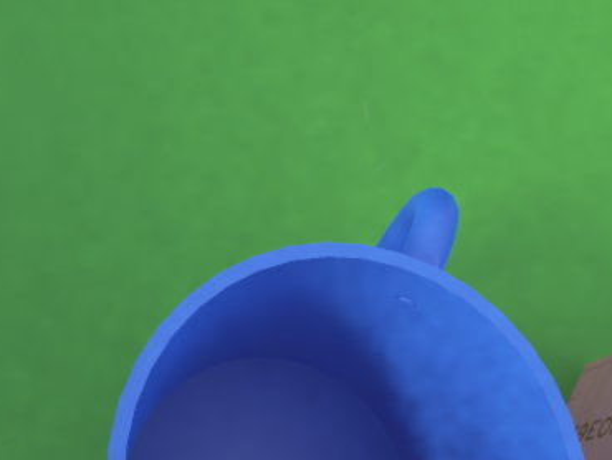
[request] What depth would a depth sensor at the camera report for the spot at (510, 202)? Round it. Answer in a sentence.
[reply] Along the camera's viewing axis, the spot at (510, 202) is 28 cm out.
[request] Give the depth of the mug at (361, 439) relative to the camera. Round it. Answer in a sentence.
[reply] From the viewpoint of this photo, the mug at (361, 439) is 24 cm away.
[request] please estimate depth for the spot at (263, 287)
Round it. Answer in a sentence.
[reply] The distance between the lens and the spot at (263, 287) is 17 cm.
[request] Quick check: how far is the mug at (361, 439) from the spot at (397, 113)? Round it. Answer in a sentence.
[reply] A string stretched from the mug at (361, 439) to the spot at (397, 113) would measure 12 cm.
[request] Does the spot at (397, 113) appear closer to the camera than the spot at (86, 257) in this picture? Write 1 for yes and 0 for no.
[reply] 0
